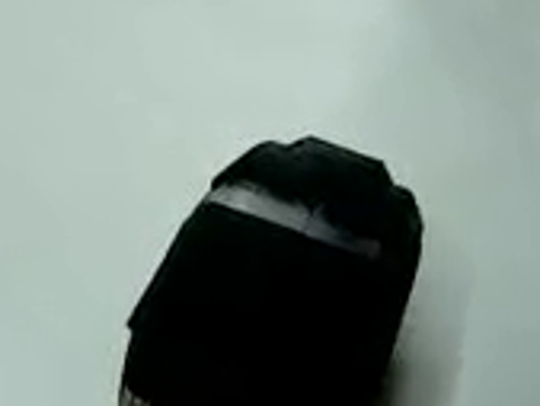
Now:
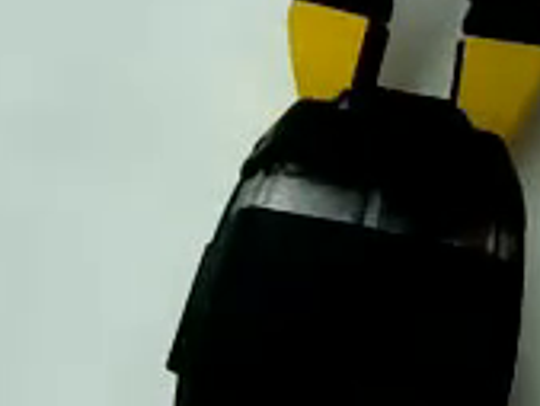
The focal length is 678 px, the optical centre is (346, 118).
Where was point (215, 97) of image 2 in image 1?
[215, 125]
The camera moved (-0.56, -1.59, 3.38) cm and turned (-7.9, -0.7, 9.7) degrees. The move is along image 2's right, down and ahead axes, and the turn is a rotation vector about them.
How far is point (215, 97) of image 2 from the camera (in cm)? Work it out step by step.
Same point in image 1: (215, 125)
Lens distortion: small
Without the rotation = (215, 125) rotated by (7.9, 0.7, -9.7) degrees = (218, 53)
Parallax in y = 53 - 97 = -44 px
Pixels from centre = 53 - 118 = -65 px
Depth = (focal length * move down - pixels from centre * move ahead) / parallax = (678 * (-1.59) - (-65) * 3.38) / (-44) = (-1078.02 - (-219.7)) / (-44) = -858.32 / (-44) = 19.5 cm
